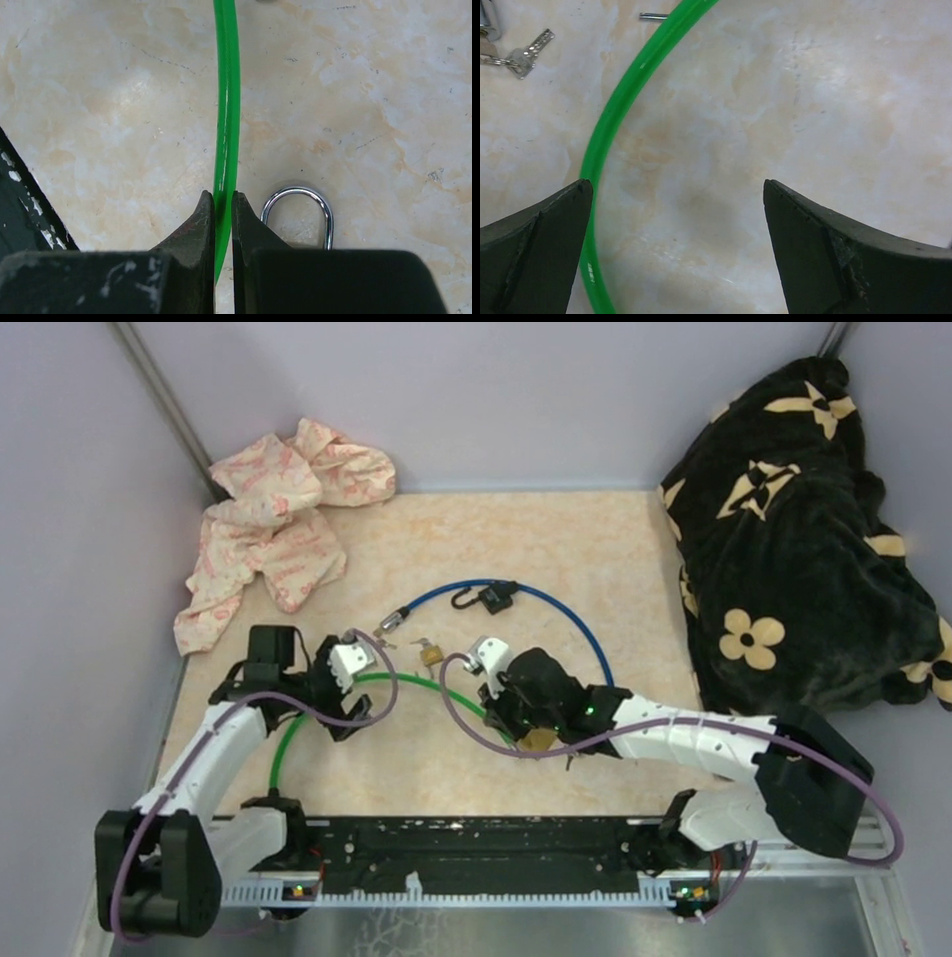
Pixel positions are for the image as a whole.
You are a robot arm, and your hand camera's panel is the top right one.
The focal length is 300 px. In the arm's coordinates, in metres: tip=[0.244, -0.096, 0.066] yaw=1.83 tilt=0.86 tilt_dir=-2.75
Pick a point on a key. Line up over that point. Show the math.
Key: pixel (485, 49)
Where the gripper would land: (689, 176)
Error right in the image ≈ -0.136 m
Error up in the image ≈ 0.086 m
Image right, in the arm's axes = (cos(yaw), sin(yaw)) = (cos(1.83), sin(1.83)) = (-0.256, 0.967)
Image up, in the arm's axes = (-sin(yaw), cos(yaw)) = (-0.967, -0.256)
Move = error right × image right + error up × image up = -0.136 × (-0.256, 0.967) + 0.086 × (-0.967, -0.256) = (-0.048, -0.154) m
Target = tip + move = (0.244, -0.096) + (-0.048, -0.154) = (0.196, -0.250) m
Distance to move = √((-0.048)² + (-0.154)²) = 0.161 m
Lined up before moving (within 0.02 m)? 0.161 ≥ 0.02, so no
